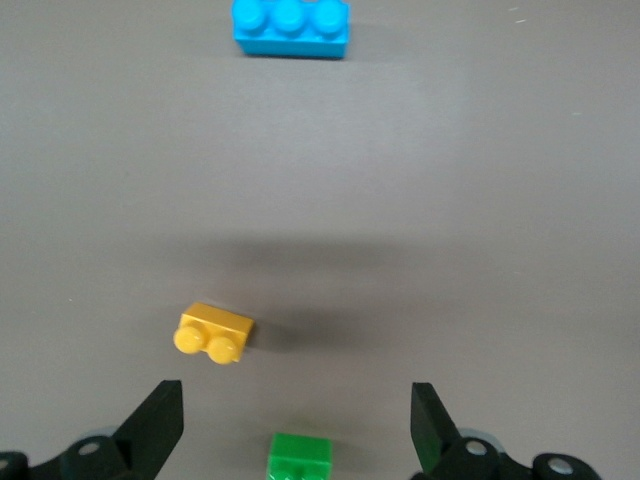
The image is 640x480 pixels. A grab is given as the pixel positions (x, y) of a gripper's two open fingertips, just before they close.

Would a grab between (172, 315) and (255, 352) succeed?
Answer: Yes

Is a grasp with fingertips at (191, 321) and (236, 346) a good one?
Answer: No

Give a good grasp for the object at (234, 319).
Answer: [[205, 364], [229, 298]]

